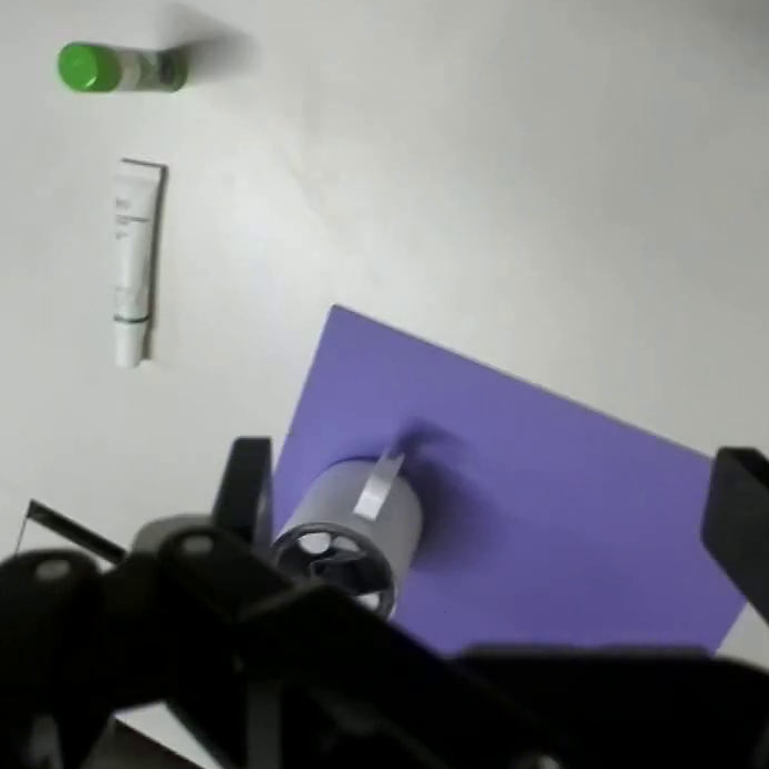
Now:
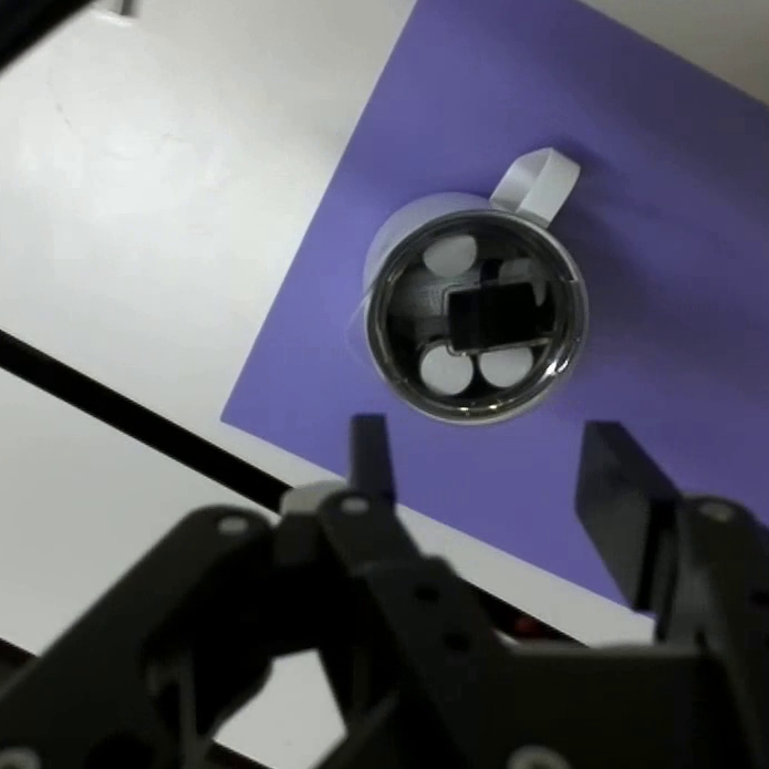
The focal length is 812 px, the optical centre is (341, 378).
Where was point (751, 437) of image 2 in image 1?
[605, 620]
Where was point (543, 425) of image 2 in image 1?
[448, 606]
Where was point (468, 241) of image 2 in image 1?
[325, 535]
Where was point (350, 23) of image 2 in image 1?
[280, 357]
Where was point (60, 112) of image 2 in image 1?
[117, 412]
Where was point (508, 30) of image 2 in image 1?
[381, 358]
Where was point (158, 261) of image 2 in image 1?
[184, 497]
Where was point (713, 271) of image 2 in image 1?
[552, 507]
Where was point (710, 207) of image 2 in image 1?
[542, 465]
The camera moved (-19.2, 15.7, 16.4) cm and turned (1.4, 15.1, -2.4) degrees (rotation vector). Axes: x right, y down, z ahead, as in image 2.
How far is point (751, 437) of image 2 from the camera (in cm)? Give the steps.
In image 1: (605, 620)
Lens distortion: small
With the camera's turn undone = (605, 620) rotated by (-1.4, -15.1, 2.4) degrees = (373, 636)
Disparity in x = 373 - 751 = -378 px
Pixels from centre = 373 - 341 = 32 px
Depth = (focal length · move right - pixels from centre · move ahead) / disparity = (812 · (-19.2) - 32 · 16.4) / (-378) = (-15590.4 - 524.8) / (-378) = -16115.2 / (-378) = 42.6 cm
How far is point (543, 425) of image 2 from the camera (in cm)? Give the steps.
In image 1: (448, 606)
Lens distortion: small
With the camera's turn undone = (448, 606) rotated by (-1.4, -15.1, 2.4) degrees = (223, 628)
Disparity in x = 223 - 543 = -320 px
Pixels from centre = 223 - 341 = -118 px
Depth = (focal length · move right - pixels from centre · move ahead) / disparity = (812 · (-19.2) - (-118) · 16.4) / (-320) = (-15590.4 - (-1935.2)) / (-320) = -13655.2 / (-320) = 42.7 cm
